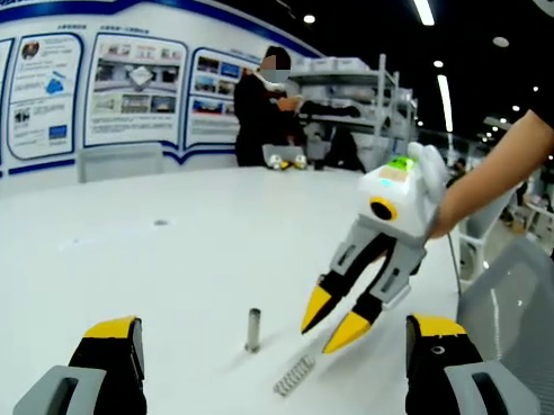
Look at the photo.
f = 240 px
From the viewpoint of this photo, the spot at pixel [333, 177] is 1.45 metres away.
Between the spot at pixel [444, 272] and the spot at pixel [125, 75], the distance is 2.41 metres.
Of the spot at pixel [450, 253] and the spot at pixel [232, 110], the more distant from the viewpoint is the spot at pixel [232, 110].
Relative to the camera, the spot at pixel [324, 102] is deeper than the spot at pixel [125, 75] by 1.09 metres.
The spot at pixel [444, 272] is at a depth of 0.41 metres.
